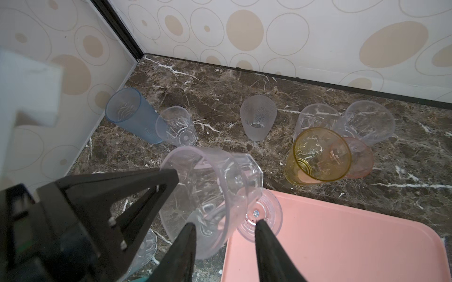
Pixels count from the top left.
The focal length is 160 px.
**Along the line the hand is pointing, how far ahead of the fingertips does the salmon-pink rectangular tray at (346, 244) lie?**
That'd be 12.6 cm.

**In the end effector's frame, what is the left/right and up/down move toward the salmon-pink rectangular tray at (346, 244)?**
The gripper should go 23.8 cm right and 22.3 cm down.

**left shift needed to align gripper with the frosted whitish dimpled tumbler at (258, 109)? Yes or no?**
no

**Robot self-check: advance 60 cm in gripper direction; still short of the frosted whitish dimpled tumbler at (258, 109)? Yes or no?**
no

